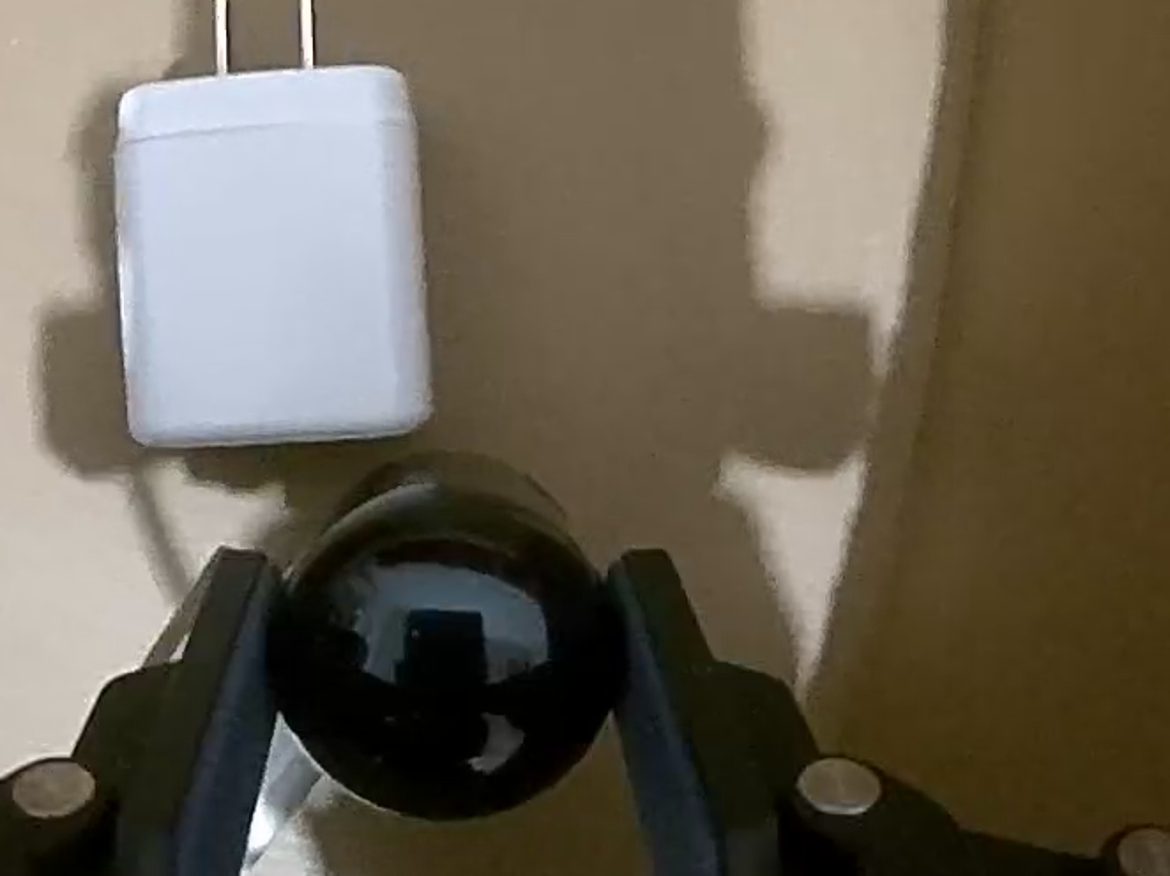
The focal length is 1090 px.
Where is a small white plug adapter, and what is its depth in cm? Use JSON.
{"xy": [265, 196], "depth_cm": 14.3}
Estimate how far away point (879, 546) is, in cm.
16.5
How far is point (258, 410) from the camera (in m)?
0.14
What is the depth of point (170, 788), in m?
0.08
